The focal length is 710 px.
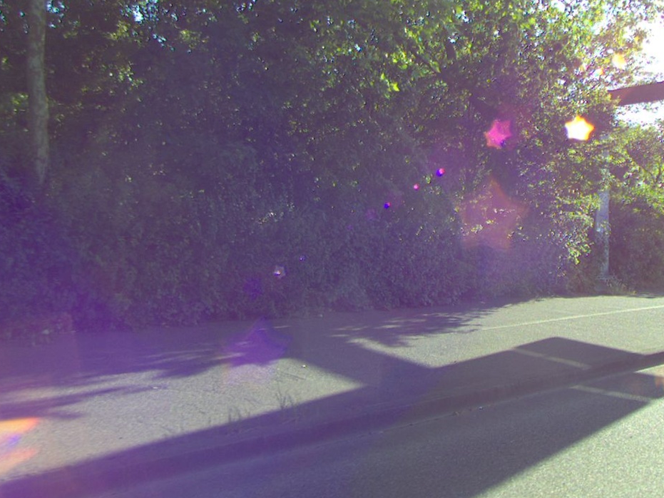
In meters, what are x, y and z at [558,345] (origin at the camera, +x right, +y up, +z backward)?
(2.71, -1.11, -8.55)

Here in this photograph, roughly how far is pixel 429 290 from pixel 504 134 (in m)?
4.18

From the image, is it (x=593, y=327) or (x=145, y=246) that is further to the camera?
(x=593, y=327)

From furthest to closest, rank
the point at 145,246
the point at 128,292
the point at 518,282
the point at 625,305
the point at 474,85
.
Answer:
the point at 474,85, the point at 518,282, the point at 625,305, the point at 145,246, the point at 128,292

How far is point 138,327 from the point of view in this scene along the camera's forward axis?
28.5ft

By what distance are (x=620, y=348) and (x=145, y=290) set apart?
5.88 meters

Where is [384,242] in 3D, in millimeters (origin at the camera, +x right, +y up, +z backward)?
(852, 93, -11552)

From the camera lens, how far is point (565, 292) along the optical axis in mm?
14185

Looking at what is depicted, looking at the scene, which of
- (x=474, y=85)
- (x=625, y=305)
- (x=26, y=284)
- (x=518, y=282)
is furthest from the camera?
(x=474, y=85)

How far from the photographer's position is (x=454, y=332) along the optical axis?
924 cm

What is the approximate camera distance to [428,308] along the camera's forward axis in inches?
454

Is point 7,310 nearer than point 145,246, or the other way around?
point 7,310

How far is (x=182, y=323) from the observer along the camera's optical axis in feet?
30.2

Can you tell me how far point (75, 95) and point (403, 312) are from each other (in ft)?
19.2

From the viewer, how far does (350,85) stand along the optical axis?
10.5 metres

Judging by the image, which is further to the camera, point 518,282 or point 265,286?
point 518,282

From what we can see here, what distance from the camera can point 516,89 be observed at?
547 inches

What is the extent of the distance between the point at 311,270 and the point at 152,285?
98.8 inches

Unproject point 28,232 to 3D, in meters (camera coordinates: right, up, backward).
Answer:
(-3.52, 0.18, -8.16)

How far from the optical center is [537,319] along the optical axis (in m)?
10.7

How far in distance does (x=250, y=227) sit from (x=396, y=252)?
2870 mm

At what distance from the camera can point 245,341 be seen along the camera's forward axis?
8.11 meters

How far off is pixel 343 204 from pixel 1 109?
17.3 feet
